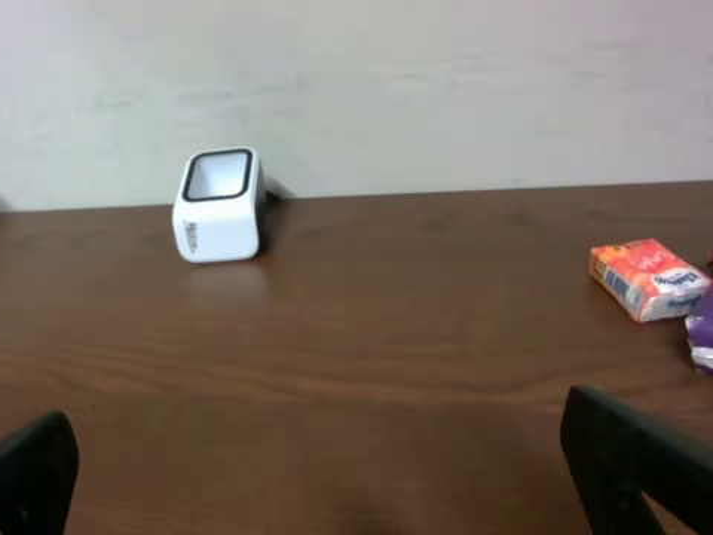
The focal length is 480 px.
From the fingertips, the distance to the packet @ column 654, row 283 comes to 14.3 inches.
